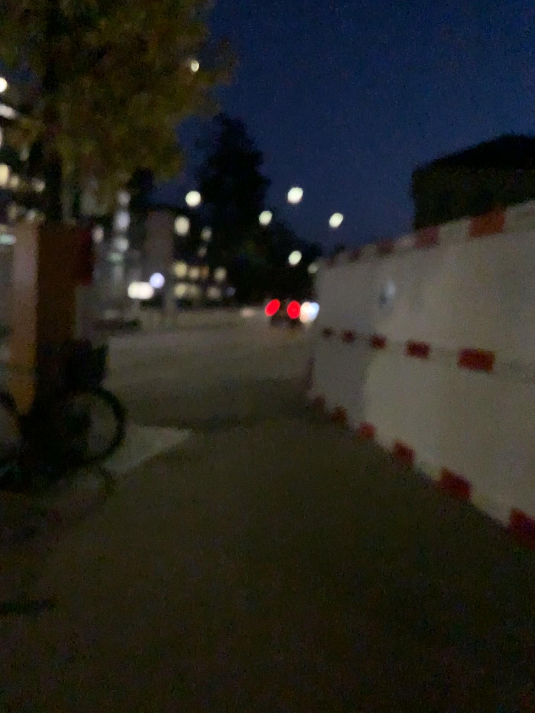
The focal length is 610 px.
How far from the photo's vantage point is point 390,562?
3299 millimetres

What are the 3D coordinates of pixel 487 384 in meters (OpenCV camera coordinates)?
(1.59, 0.26, 4.36)

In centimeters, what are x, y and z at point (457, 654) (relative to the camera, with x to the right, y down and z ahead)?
(77, 124, 246)

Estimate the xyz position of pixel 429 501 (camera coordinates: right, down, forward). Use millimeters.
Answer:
(1183, 1111, 4422)

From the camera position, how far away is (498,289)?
14.0 ft

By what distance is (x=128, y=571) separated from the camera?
3.06 meters

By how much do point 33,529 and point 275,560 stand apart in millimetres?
1440

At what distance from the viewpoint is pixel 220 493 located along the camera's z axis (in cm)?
438

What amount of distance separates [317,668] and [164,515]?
5.79ft

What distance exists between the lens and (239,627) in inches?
102

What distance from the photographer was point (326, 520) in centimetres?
391

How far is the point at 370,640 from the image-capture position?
2.52m

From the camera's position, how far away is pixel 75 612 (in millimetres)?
2639

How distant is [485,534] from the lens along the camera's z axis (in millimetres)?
3822

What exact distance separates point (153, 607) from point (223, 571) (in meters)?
0.49

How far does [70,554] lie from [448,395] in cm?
315
